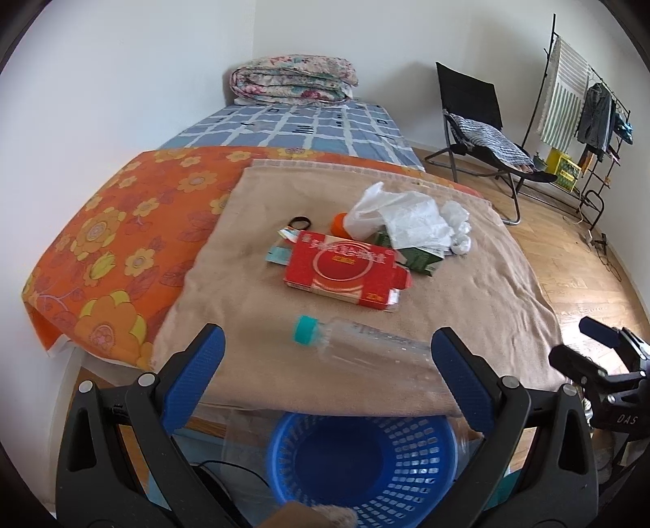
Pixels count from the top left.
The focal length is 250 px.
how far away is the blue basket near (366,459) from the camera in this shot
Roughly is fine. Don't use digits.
Forty centimetres.
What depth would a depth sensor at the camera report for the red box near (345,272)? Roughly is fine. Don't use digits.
Thirty-one centimetres.
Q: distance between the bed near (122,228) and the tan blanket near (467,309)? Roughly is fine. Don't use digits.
Sixty-six centimetres.
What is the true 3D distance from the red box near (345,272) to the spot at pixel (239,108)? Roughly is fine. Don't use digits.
One hundred thirty centimetres.
